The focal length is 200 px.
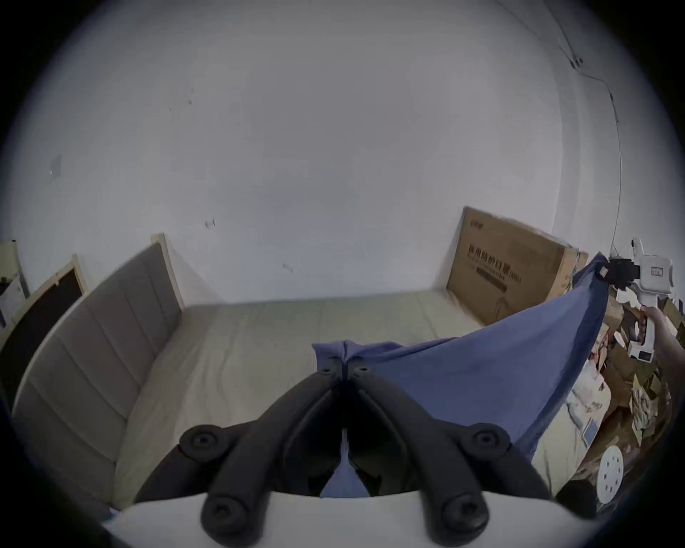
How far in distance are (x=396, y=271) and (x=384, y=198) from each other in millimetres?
383

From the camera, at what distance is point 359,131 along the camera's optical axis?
68.9 centimetres

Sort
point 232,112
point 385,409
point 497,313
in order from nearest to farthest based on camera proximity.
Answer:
point 385,409 < point 232,112 < point 497,313

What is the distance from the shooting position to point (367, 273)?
99.6 cm

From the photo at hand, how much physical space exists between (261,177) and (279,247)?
309 millimetres

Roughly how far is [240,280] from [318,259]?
379 millimetres

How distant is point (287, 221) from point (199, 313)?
23.76 inches

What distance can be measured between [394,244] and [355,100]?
26.81 inches

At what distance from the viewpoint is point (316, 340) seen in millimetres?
732

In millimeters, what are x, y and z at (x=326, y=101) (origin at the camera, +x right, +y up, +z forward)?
(-64, 680, 605)

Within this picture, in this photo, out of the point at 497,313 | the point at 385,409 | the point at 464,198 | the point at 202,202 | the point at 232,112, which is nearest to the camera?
the point at 385,409

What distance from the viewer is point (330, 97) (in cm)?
59.9

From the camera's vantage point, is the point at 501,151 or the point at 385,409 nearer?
the point at 385,409

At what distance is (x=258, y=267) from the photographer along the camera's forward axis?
86.1 centimetres

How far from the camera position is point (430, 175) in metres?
0.83

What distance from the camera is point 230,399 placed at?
465 mm

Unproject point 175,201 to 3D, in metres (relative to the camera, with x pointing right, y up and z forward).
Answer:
(-0.716, 0.315, 0.636)

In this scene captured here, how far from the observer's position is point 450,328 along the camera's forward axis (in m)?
0.81

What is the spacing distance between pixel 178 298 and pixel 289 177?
0.79 metres

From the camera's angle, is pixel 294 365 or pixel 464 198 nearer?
pixel 294 365

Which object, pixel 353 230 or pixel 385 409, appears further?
pixel 353 230

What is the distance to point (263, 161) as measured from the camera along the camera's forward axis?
0.67 m

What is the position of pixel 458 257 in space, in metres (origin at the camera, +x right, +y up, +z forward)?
(0.671, 0.105, 1.052)
